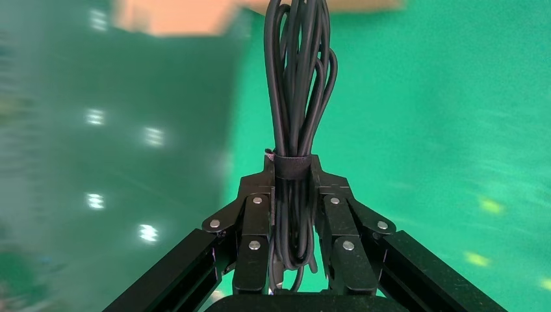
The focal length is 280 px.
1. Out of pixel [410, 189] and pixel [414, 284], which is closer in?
Pixel [414, 284] is in front.
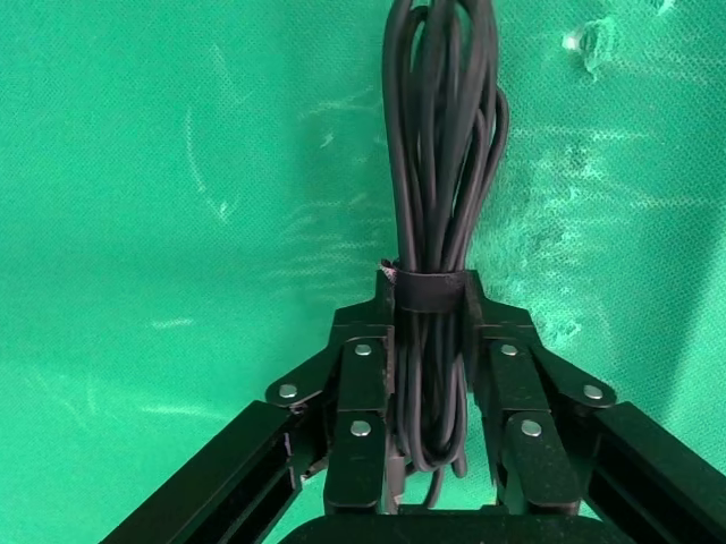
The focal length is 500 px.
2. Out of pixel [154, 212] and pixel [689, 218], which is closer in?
Pixel [689, 218] is in front.
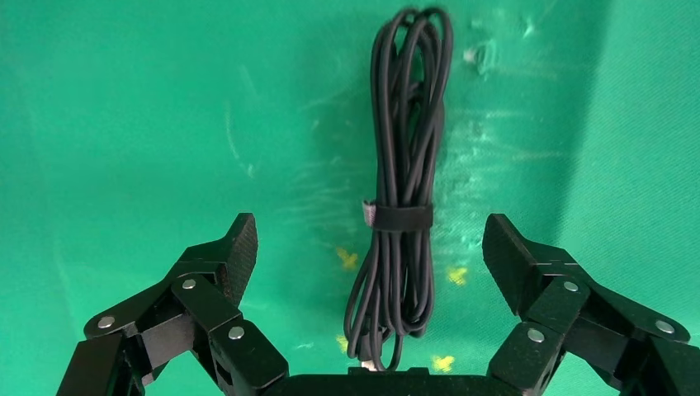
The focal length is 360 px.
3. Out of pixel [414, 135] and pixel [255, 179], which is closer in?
Pixel [414, 135] is in front.
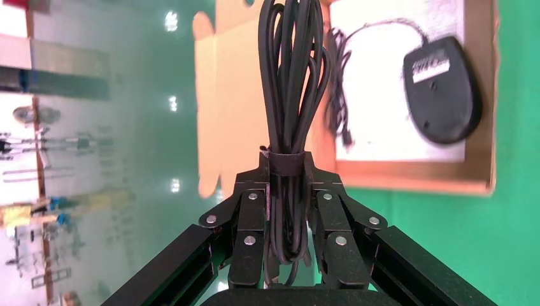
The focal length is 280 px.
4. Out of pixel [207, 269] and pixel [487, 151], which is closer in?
Pixel [207, 269] is in front.
